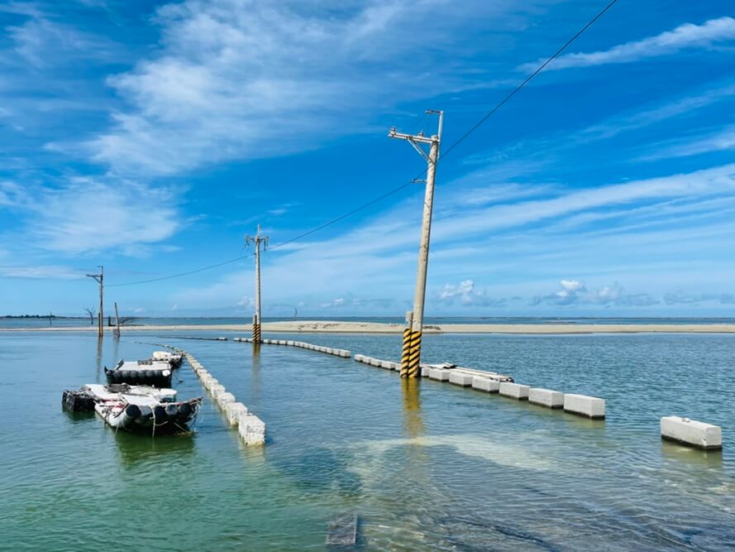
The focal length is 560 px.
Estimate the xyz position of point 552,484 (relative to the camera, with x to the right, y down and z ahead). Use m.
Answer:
(3.45, 3.89, 10.44)

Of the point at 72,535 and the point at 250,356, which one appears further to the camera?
the point at 250,356

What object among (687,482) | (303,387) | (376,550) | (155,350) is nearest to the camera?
(376,550)

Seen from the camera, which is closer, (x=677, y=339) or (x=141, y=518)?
(x=141, y=518)

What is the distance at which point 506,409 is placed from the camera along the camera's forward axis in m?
19.4

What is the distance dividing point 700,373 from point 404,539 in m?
30.3

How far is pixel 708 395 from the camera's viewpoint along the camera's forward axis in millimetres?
23146

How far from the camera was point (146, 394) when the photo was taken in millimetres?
19835

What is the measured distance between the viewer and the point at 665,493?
32.6ft

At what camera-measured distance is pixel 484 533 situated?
8019mm

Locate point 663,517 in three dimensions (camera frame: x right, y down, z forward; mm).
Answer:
(4600, 3760, 8728)

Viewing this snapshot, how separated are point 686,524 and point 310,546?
566cm

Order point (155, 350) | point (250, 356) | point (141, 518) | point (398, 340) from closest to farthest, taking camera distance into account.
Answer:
point (141, 518) < point (250, 356) < point (155, 350) < point (398, 340)

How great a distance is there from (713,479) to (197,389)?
2055 centimetres

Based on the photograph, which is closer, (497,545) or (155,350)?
(497,545)

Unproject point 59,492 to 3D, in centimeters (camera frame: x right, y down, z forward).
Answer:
(-564, 396, 1013)

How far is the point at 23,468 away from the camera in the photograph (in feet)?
38.5

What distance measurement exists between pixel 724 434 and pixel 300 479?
11.9 m

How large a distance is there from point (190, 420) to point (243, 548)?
8534 millimetres

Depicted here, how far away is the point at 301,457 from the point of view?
1246 cm

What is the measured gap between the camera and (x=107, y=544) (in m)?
7.79

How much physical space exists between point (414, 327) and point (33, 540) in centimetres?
1944

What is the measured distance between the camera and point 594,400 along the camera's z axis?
17.5m
